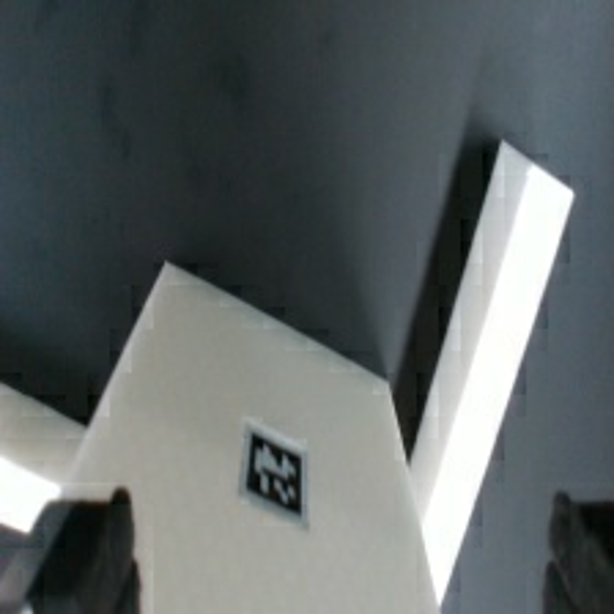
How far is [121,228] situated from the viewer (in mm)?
210

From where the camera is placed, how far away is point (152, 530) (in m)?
0.120

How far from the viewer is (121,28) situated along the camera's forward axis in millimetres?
192

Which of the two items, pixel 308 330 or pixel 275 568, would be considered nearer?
pixel 275 568

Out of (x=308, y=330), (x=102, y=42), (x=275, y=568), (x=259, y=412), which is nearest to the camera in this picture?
(x=275, y=568)

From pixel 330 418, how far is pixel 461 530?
0.080m

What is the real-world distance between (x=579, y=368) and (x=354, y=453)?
138 millimetres

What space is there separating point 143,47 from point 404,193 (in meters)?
0.126

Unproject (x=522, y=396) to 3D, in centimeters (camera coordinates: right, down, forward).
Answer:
(11.4, 2.9, 23.5)

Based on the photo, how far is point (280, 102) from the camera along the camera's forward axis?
7.87 inches

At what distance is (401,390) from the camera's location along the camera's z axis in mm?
232

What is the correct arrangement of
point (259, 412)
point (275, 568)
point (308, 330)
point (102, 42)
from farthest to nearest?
point (308, 330)
point (102, 42)
point (259, 412)
point (275, 568)

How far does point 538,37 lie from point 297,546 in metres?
0.166

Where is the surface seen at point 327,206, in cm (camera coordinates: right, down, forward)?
(0.8, -2.6, 21.0)

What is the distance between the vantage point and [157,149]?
203 millimetres

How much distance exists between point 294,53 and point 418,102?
58 millimetres

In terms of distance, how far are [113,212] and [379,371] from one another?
0.140 metres

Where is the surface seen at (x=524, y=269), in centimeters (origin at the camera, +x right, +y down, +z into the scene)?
(9.2, -0.8, 18.8)

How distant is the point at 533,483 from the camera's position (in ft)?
0.809

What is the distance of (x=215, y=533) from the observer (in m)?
0.126

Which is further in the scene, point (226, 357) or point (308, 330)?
point (308, 330)

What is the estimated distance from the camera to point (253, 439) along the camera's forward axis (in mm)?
157
